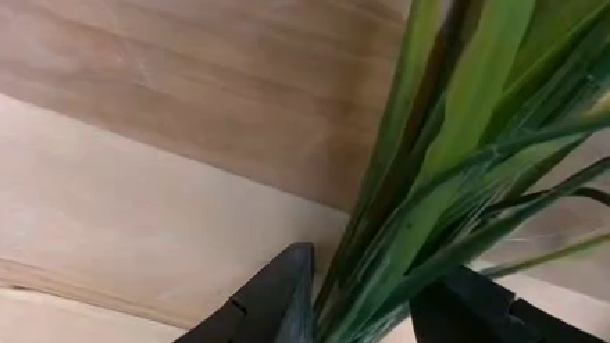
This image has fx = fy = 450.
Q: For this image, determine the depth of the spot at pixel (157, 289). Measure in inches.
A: 4.5 inches.
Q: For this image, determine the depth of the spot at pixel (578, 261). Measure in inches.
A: 4.2 inches.
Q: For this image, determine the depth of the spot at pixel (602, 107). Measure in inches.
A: 3.3 inches.
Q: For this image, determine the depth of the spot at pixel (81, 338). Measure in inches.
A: 4.8 inches.
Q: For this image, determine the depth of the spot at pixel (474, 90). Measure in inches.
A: 3.1 inches.
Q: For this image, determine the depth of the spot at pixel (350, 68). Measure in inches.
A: 3.3 inches.
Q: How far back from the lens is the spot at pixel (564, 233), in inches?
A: 4.1 inches.
